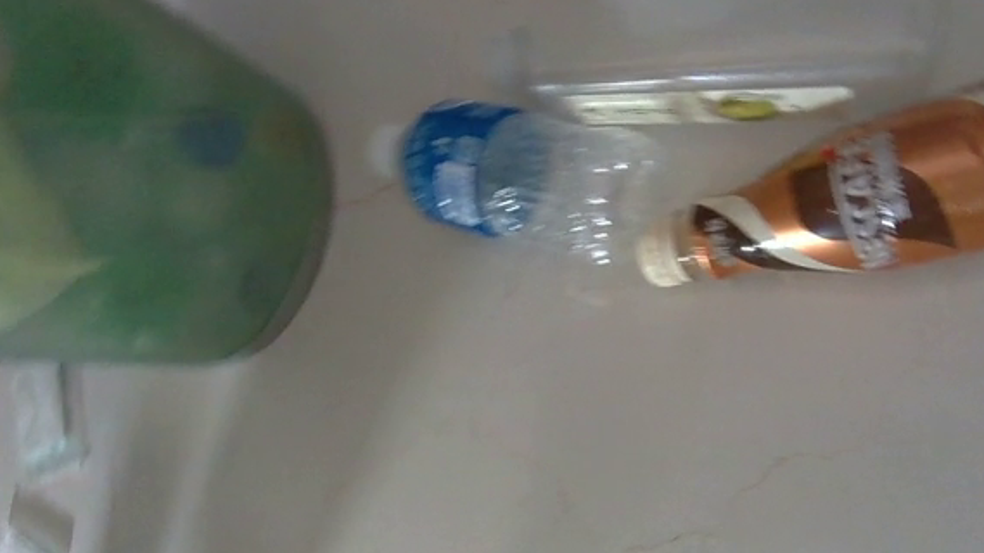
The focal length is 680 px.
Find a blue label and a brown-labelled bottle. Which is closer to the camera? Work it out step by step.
Blue label: at (445, 146), depth ≈ 32.2 cm
Brown-labelled bottle: at (983, 168), depth ≈ 22.1 cm
Depths: 22.1 < 32.2
Closer to the camera: brown-labelled bottle
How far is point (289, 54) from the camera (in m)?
0.477
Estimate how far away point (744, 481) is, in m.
0.305
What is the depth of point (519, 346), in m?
0.365
